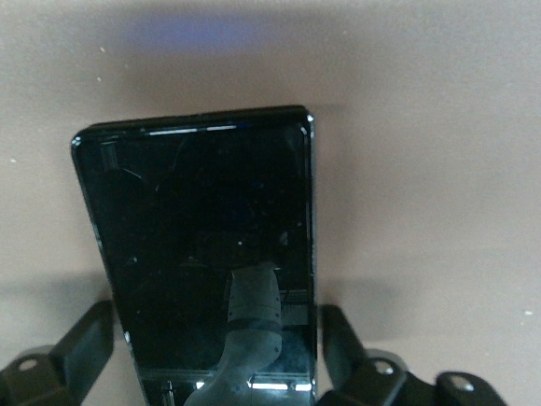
For alignment with the black phone at [205, 246], how should the TCP move across and up or down in its own frame, in meters? Use signs: + is right and down.

(-0.002, -0.044)

